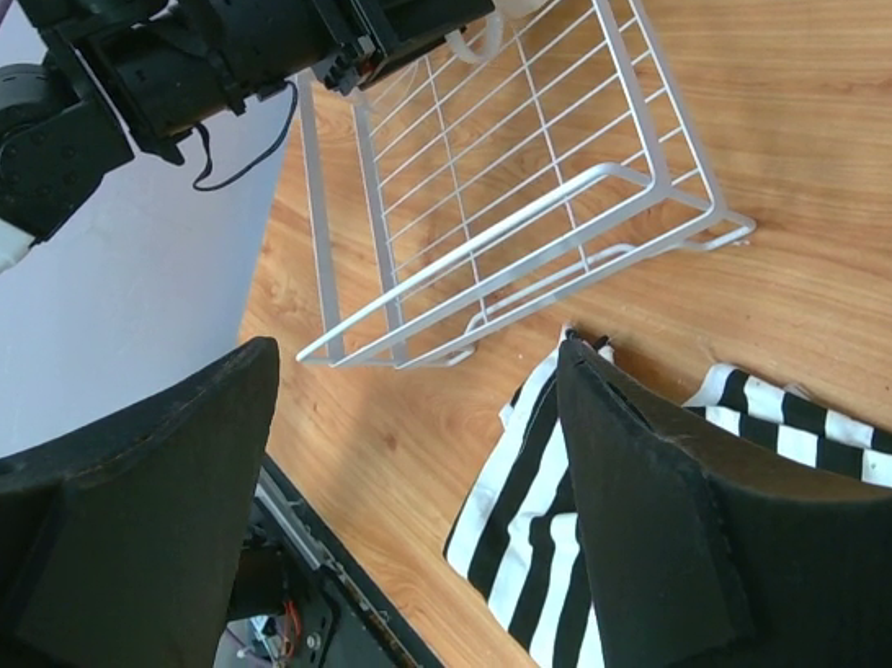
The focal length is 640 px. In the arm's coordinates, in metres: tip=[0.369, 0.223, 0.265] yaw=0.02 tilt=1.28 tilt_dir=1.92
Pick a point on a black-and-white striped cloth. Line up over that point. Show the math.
Black-and-white striped cloth: at (515, 546)
Going straight down, the gripper lands at: (791, 401)
Error right in the image ≈ -0.184 m
Error up in the image ≈ -0.084 m
Image right, in the arm's axes = (cos(yaw), sin(yaw)) = (cos(0.02), sin(0.02)) = (1.000, 0.020)
Image up, in the arm's axes = (-sin(yaw), cos(yaw)) = (-0.020, 1.000)
Move = error right × image right + error up × image up = -0.184 × (1.000, 0.020) + (-0.084) × (-0.020, 1.000) = (-0.182, -0.088) m
New position = tip + move = (0.369, 0.223) + (-0.182, -0.088) = (0.187, 0.135) m
Distance to move = √((-0.182)² + (-0.088)²) = 0.202 m
Lined up already (within 0.02 m)? 0.202 ≥ 0.02, so no
